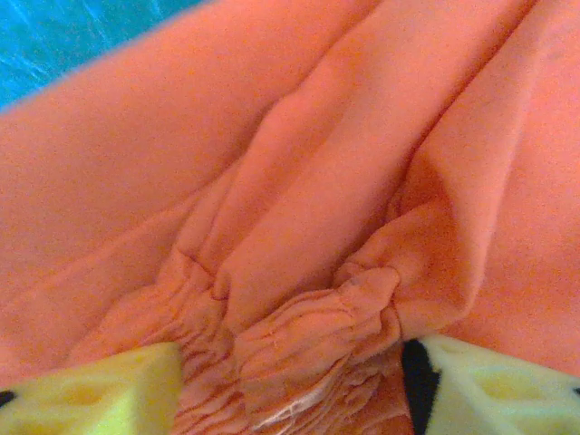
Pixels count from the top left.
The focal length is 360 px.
Could you estimate how far the point at (27, 370) is from the camera? Round it.
Answer: 10 cm
Where in the image do you see the gathered waistband, and how far from the camera (in cm)?
Answer: (299, 332), 9 cm
How far from the point at (565, 35) is the point at (543, 401)? Round it.
Answer: 9 cm
